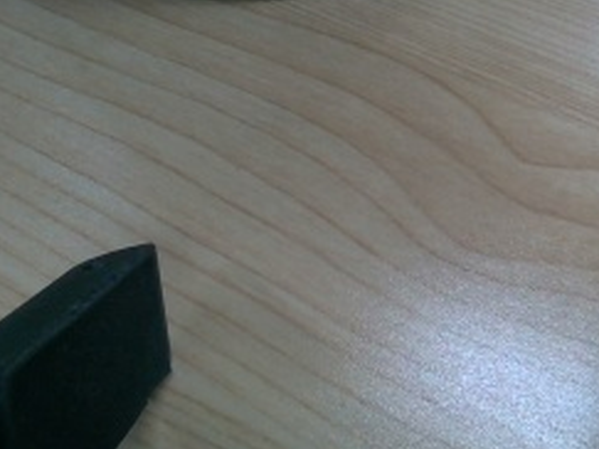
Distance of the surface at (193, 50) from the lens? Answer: Roughly 13.8 cm.
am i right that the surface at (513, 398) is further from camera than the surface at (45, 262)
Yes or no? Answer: no
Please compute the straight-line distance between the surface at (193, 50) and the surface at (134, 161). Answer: approx 3.3 cm
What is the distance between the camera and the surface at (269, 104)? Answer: 12.8 cm or so.
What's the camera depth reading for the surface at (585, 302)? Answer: I'd estimate 9.7 cm.
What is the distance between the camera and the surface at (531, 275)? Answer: About 10.0 cm from the camera.
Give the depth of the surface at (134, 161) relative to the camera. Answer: Looks like 12.5 cm.
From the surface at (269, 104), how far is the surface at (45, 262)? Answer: About 5.8 cm.
